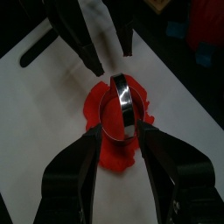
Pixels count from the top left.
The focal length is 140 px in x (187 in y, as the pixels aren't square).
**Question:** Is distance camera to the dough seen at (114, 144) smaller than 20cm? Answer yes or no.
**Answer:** yes

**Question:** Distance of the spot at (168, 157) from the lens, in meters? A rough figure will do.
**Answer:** 0.08m

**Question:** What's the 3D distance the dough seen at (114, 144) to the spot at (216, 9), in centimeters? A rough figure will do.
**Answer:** 16cm

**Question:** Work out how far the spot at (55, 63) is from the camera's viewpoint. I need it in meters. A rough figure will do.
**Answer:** 0.21m

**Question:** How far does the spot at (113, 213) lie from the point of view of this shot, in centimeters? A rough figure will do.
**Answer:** 16cm

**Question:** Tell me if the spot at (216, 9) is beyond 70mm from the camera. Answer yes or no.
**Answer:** yes

